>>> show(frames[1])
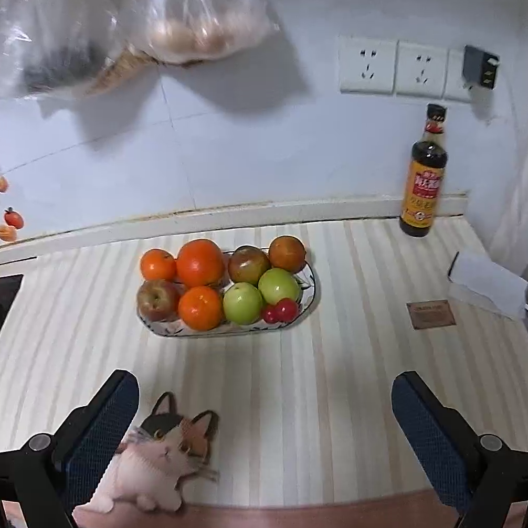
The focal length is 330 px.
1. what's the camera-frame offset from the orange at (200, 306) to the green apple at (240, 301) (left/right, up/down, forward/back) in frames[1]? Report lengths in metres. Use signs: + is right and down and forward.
(0.055, -0.007, -0.005)
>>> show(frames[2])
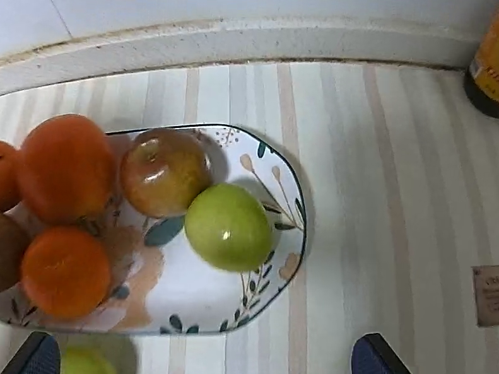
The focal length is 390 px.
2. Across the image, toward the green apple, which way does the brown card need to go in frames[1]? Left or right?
left
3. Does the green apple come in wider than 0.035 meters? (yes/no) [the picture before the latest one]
yes
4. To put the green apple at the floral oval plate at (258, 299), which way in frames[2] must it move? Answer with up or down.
down
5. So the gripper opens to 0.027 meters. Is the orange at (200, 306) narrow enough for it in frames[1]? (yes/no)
no
